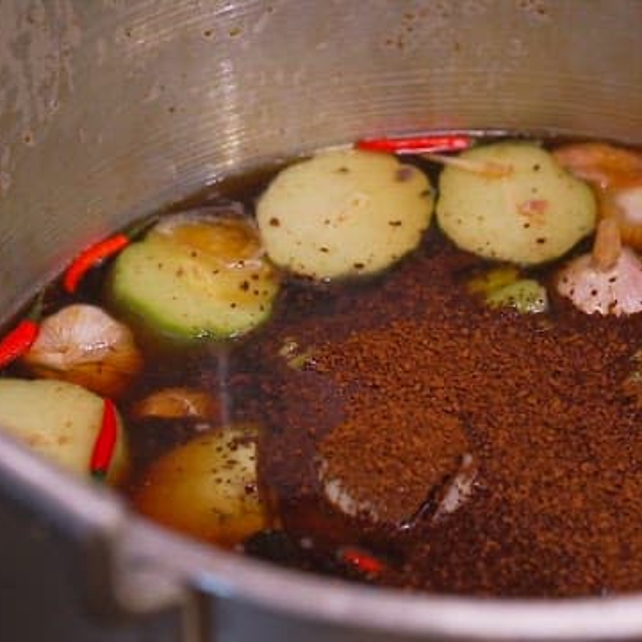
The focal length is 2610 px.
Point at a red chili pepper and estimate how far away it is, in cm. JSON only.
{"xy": [418, 143], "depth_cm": 110.7}
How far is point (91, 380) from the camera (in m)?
0.989
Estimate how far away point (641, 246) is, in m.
1.045
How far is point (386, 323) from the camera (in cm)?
101.3
